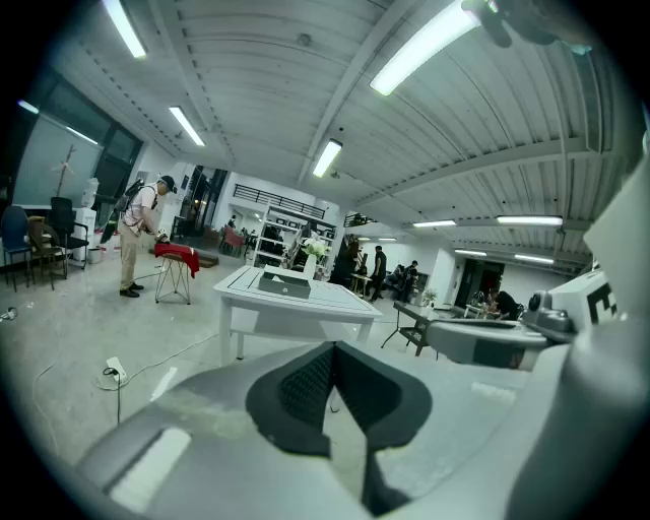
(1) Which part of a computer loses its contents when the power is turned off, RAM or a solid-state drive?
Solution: RAM loses its contents when the power is turned off.
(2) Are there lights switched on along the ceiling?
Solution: Yes, several long ceiling lights are on.
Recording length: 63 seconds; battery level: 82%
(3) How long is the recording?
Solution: The recording is 63 seconds long.
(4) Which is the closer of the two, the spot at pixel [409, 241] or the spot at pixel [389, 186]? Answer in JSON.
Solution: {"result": "spot at pixel [389, 186]"}
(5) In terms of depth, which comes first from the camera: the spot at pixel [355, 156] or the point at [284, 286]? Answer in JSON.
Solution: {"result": "point at [284, 286]"}
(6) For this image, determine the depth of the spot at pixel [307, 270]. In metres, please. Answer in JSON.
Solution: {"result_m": 1.02}
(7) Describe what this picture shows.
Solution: A wide-angle view from a gripper shows a large indoor workspace with white tables, chairs, bright ceiling lights and several people, including one in a cap standing by a stool with a red cloth on it.
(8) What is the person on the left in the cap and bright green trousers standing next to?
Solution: The trousers are actually beige rather than bright green, and the person is standing next to a stool with a red cloth on it.
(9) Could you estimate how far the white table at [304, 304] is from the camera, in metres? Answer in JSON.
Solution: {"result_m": 0.62}
